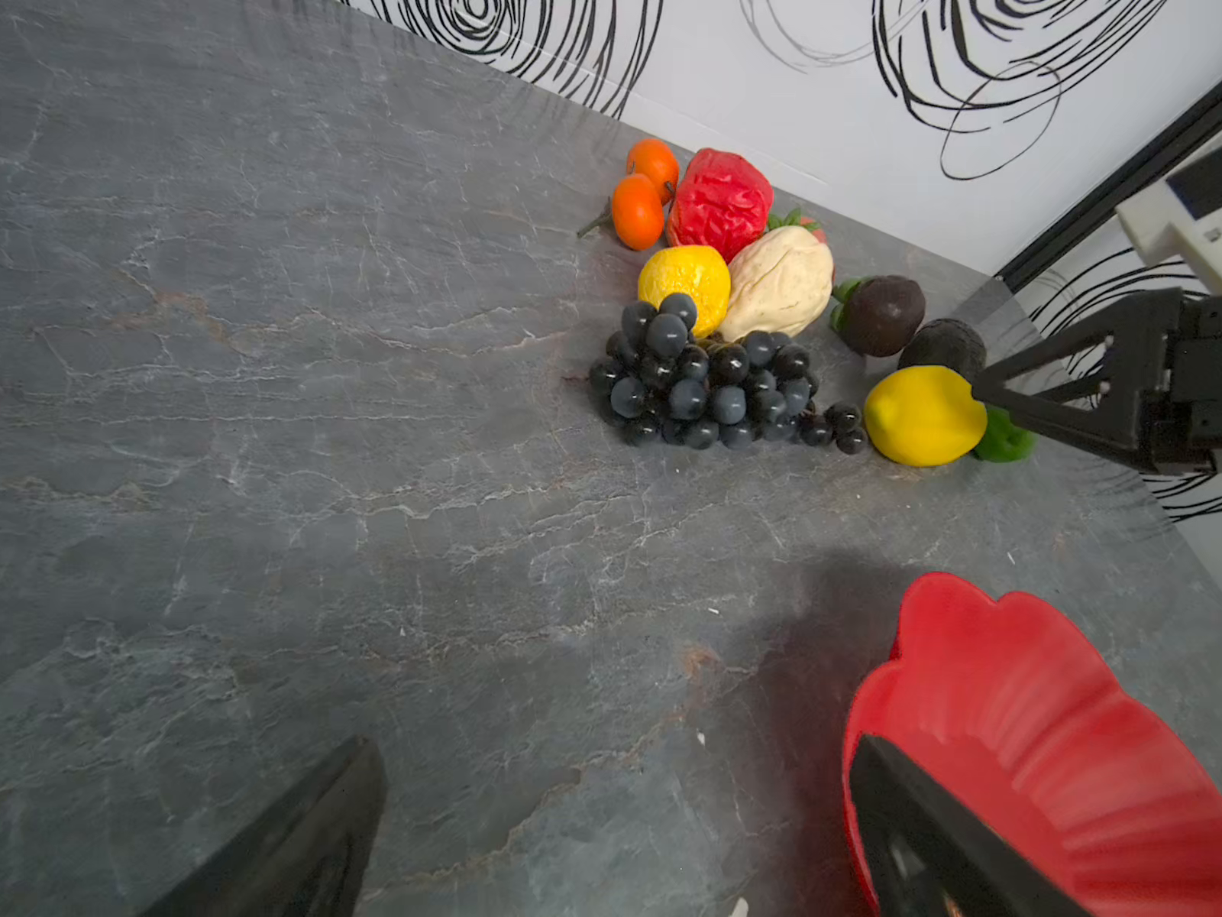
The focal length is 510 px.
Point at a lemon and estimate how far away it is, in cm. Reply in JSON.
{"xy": [687, 269], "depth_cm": 29.0}
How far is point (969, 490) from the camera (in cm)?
39.9
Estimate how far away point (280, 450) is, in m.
0.197
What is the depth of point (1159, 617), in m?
0.427
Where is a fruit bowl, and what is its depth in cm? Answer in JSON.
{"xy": [993, 695], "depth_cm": 27.2}
